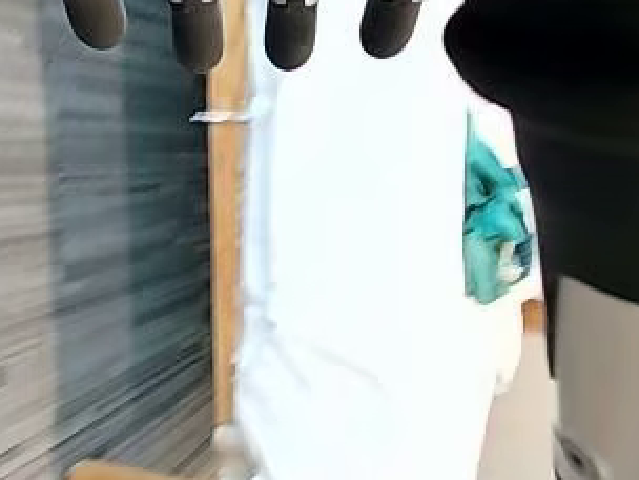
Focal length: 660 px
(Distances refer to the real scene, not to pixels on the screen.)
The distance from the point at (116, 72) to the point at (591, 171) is 109 cm.
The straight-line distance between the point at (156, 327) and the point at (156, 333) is 1 cm.
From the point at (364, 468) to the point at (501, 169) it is 44 cm.
